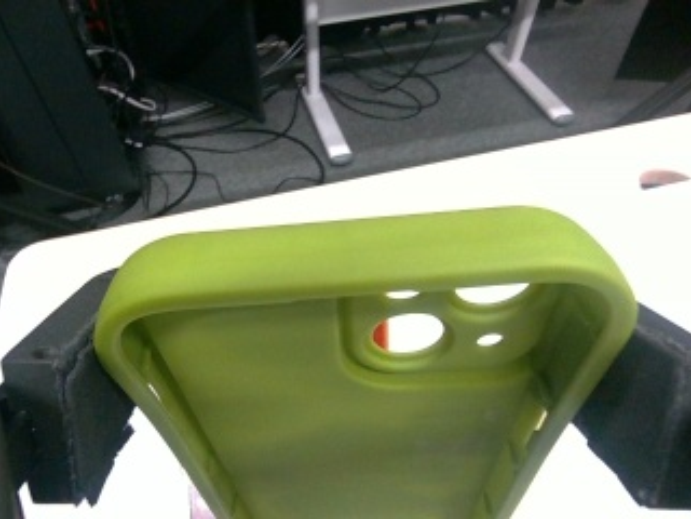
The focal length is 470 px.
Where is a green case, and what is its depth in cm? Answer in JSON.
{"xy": [320, 427], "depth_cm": 9.3}
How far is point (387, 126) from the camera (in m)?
1.521
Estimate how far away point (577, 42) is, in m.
1.802
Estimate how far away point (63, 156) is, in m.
1.167
